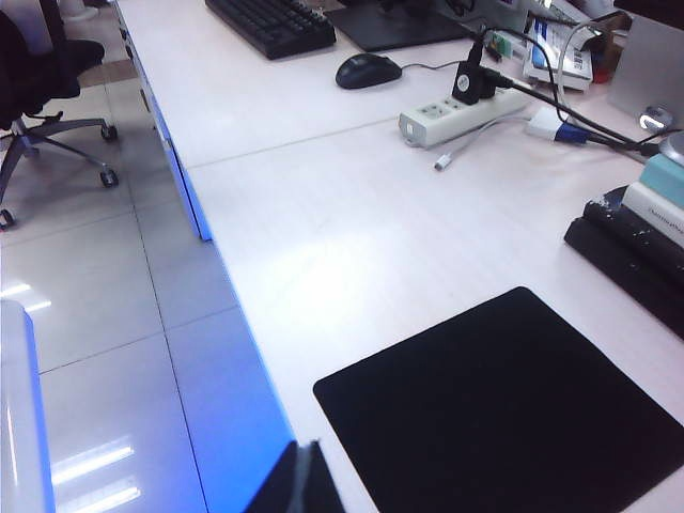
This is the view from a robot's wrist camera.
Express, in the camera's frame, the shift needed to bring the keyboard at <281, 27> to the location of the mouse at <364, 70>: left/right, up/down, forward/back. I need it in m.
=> right: 0.148m, down: 0.126m, back: 0.128m
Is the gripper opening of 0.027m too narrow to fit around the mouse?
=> yes
